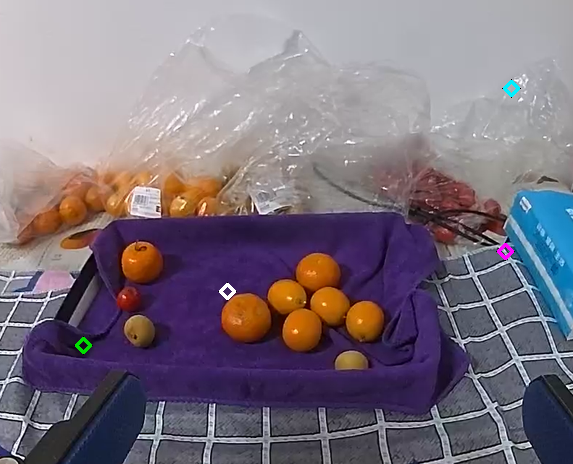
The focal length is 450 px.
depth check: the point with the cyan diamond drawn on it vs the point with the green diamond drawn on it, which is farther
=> The point with the cyan diamond drawn on it.
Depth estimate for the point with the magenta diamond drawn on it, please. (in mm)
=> 420mm.
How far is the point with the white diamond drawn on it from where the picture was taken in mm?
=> 429mm.
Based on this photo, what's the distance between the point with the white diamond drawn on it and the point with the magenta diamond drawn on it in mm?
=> 285mm.
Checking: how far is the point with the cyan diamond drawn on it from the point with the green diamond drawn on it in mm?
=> 547mm.
